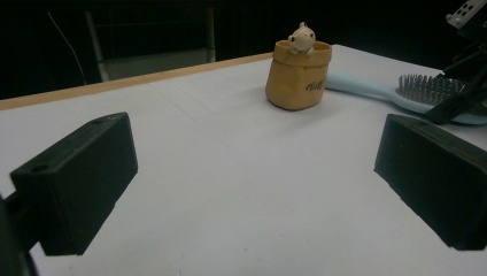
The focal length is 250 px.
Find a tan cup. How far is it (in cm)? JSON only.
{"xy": [296, 79], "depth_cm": 31.1}
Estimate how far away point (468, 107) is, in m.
0.290
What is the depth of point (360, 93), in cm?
38.9
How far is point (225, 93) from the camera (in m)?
0.378
